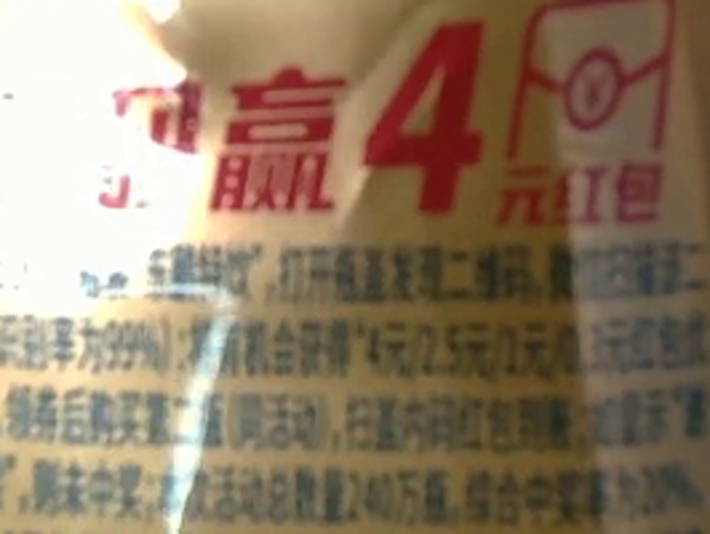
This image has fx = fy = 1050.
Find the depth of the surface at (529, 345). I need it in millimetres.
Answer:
47 millimetres
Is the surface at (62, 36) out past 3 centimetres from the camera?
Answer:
Yep
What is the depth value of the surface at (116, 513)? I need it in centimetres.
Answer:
5.1 centimetres
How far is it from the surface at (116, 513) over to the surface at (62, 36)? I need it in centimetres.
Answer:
2.3 centimetres
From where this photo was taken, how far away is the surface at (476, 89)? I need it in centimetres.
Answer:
4.7 centimetres
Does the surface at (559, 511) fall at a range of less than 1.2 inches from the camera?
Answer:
Nope
